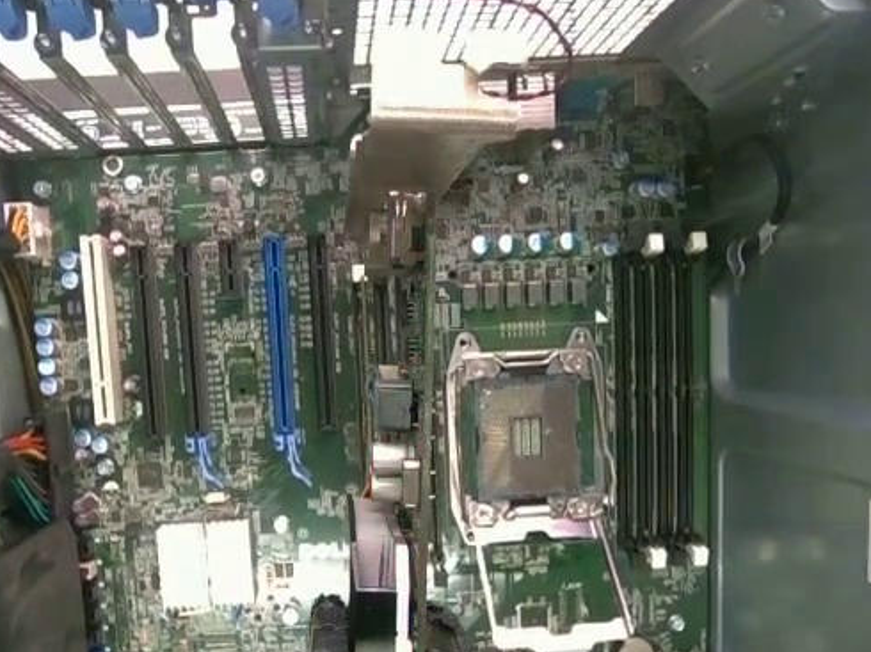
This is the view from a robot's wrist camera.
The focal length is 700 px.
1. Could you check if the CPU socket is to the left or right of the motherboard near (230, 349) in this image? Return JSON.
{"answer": "right"}
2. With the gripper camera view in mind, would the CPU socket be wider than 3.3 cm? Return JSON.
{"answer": true}
